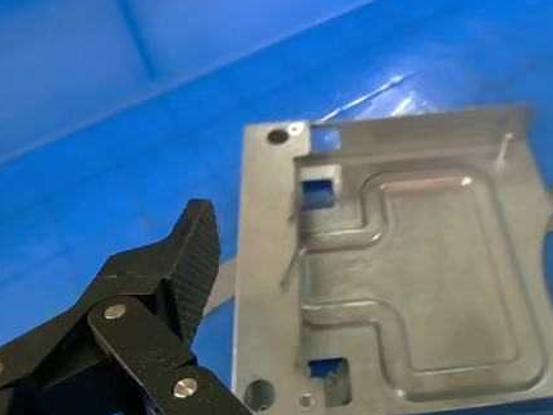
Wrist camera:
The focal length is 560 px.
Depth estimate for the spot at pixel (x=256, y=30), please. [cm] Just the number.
30.4
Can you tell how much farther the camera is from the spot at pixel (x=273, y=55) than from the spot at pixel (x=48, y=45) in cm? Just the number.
5.3
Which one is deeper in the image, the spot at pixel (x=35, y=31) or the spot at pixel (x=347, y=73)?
spot at pixel (x=347, y=73)
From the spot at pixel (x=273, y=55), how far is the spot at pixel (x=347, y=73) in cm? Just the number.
4.5
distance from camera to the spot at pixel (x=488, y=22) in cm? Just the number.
30.8
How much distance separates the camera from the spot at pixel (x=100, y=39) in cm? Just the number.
26.8
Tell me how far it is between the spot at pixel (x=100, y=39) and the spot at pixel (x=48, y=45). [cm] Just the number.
2.2
